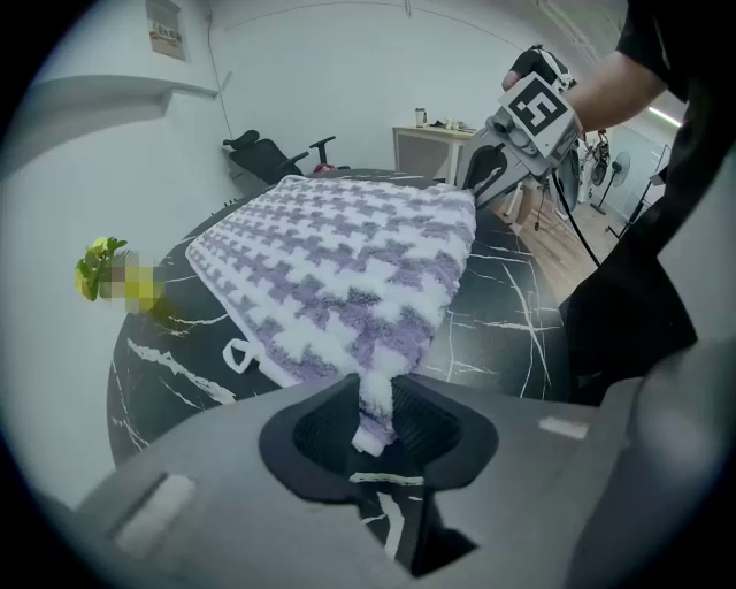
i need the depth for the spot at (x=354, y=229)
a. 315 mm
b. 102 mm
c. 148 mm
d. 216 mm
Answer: d.
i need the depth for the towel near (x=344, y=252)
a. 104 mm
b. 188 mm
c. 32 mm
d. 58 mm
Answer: b.
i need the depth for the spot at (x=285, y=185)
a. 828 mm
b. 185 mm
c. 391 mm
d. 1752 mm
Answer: c.
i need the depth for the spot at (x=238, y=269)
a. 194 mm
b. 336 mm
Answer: a.
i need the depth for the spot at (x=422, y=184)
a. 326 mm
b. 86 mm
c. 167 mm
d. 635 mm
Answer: a.
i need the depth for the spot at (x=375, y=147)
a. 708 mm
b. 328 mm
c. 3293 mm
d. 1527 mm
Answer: d.
